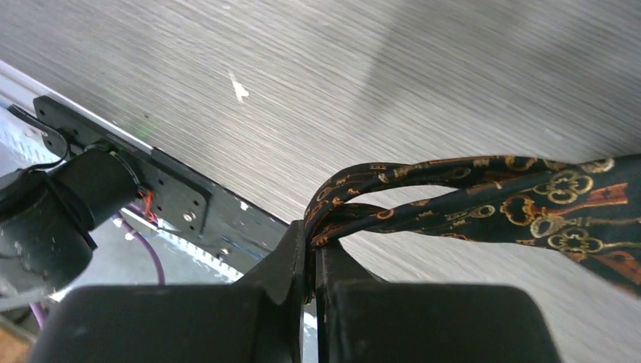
Distance of pixel 167,302 from the lens?

Roughly 0.032 m.

Verify: pixel 232,110 has smaller depth from the camera than pixel 138,255. Answer yes or no.

Yes.

camera to pixel 317,91 distance pls

Roughly 0.212 m.

What's the distance to pixel 99,231 from the camera position?

Roughly 0.440 m.

How far away does pixel 457,279 sit from the point where this was shot?

Roughly 0.259 m.

At what distance from the camera does pixel 153,66 appear?

Roughly 0.249 m.

Between pixel 99,231 and pixel 232,110, what's the distance?

Roughly 0.325 m.

